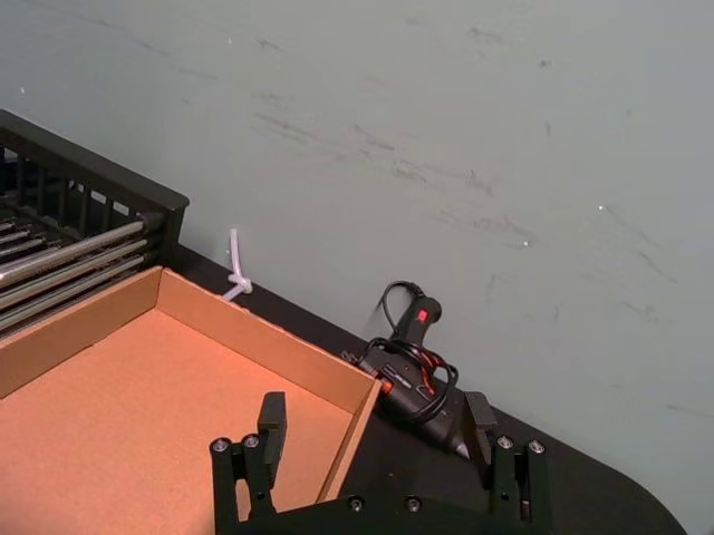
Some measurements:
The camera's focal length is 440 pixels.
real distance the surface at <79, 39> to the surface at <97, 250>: 0.275 meters
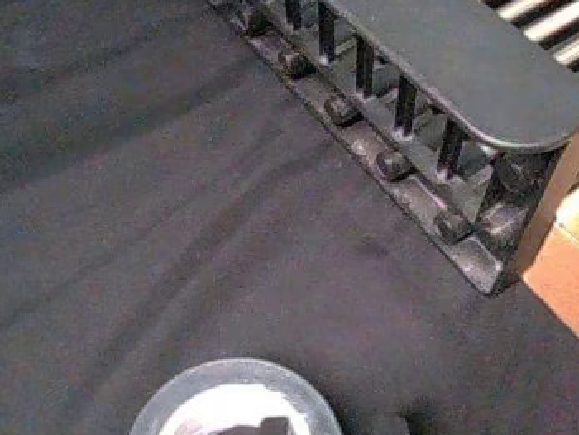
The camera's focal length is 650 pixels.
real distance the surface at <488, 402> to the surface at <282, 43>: 0.165 meters
